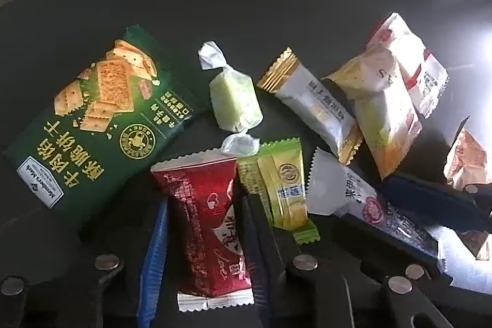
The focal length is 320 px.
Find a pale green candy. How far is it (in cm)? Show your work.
Pixel: (235, 103)
Edge pixels: (211, 103), (255, 91)
Size in pixels = √((255 − 211)² + (103 − 91)²) = 46 px
Real size ≈ 2.0 cm
Distance from the camera = focal length × real size / size in pixels = 320 × 2.0 / 46 = 13.9 cm
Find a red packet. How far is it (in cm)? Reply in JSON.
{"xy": [209, 227], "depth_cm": 11.4}
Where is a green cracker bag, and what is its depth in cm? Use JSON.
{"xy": [106, 118], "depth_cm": 12.2}
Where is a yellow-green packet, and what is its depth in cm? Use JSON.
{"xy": [281, 190], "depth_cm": 12.9}
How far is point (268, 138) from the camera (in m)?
0.144
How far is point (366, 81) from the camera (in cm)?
13.5
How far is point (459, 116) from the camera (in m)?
0.178
